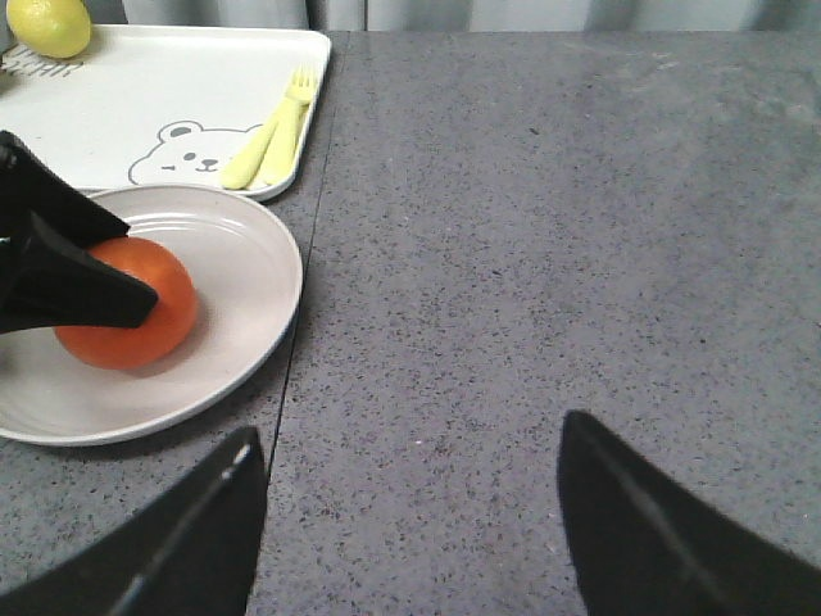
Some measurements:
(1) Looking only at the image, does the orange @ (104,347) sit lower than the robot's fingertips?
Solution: no
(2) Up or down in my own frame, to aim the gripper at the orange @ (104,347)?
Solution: down
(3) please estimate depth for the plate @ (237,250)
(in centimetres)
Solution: 40.9 cm
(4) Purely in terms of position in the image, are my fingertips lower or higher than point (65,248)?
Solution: lower
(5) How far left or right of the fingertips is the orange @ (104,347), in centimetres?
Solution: 15.2 cm to the left
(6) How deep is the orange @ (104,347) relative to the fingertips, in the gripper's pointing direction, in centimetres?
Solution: 18.4 cm
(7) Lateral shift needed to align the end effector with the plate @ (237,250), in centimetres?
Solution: 11.4 cm to the left
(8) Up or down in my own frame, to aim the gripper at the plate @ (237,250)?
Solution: down
